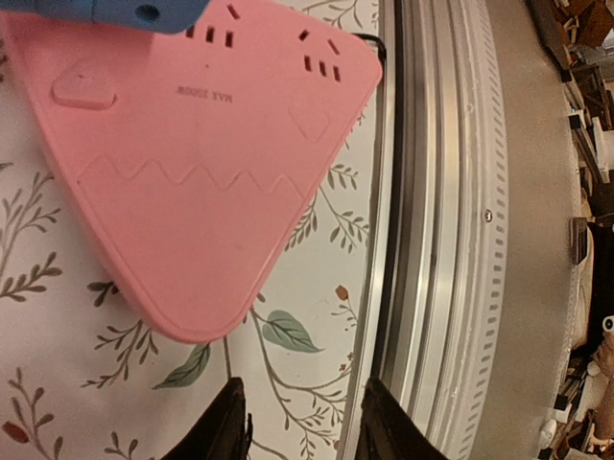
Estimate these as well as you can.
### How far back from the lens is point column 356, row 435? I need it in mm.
156 mm

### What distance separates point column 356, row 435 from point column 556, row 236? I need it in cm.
39.5 cm

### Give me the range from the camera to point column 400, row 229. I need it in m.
0.186 m

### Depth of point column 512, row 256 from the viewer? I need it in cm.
26.0 cm

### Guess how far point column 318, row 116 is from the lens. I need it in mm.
98 mm

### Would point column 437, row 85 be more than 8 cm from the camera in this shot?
yes

